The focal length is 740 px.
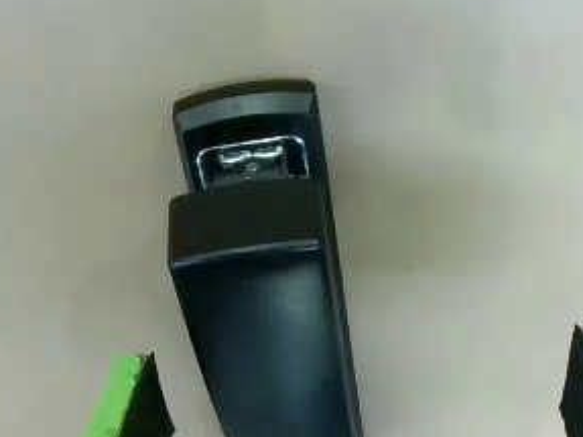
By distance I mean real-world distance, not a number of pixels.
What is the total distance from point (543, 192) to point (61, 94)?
125mm

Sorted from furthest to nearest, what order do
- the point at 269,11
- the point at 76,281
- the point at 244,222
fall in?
the point at 76,281 > the point at 269,11 > the point at 244,222

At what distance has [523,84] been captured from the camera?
17.2 centimetres

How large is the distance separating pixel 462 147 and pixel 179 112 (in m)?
0.07

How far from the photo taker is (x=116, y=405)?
12.1 cm

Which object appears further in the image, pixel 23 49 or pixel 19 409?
pixel 19 409

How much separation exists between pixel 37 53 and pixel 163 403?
0.282ft

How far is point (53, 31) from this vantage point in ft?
0.53

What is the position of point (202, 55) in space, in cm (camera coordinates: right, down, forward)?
(-2.1, -3.7, 16.7)

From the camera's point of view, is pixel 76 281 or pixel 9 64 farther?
pixel 76 281

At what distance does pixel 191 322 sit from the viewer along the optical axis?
13.7 centimetres

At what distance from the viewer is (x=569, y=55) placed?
169mm

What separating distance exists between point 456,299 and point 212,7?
10.3 cm

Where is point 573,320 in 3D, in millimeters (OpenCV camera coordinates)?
(83, 31, 206)

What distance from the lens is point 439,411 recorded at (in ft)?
0.72

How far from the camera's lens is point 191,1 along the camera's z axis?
0.526ft

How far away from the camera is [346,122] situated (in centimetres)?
17.6

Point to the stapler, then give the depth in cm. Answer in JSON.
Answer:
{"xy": [265, 332], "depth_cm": 13.7}
